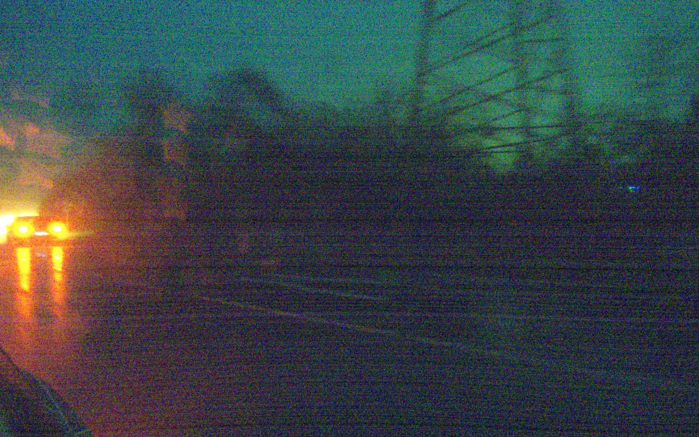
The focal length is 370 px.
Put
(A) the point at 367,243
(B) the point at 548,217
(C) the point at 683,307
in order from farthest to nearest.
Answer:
(A) the point at 367,243 > (B) the point at 548,217 > (C) the point at 683,307

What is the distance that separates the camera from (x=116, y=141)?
139ft

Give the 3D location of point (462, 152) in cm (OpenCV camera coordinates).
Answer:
(698, -397, 2289)

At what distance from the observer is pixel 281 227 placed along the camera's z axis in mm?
18588

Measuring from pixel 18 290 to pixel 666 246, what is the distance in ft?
53.3

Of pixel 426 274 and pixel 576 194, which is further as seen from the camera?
pixel 576 194

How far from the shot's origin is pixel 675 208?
1080 centimetres

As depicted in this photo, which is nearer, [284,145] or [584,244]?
[584,244]

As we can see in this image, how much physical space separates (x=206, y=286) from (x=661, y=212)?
22.2 m

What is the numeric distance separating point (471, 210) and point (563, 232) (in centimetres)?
1400

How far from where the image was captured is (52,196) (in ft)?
199

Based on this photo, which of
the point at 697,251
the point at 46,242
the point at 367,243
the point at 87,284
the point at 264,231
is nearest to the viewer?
the point at 87,284

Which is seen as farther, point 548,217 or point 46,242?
point 46,242

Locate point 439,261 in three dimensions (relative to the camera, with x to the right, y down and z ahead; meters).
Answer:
(2.95, 1.37, 12.15)

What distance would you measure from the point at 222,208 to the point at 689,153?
2165cm

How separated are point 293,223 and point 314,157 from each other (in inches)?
146

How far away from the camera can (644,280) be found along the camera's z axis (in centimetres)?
802

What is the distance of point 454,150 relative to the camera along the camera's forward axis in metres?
22.5

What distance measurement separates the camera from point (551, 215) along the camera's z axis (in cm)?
1284

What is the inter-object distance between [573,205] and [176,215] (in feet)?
87.8

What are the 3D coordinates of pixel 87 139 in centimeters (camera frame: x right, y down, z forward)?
(-3658, -1068, 5073)

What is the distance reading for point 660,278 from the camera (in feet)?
28.8

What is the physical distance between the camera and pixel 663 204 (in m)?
11.0
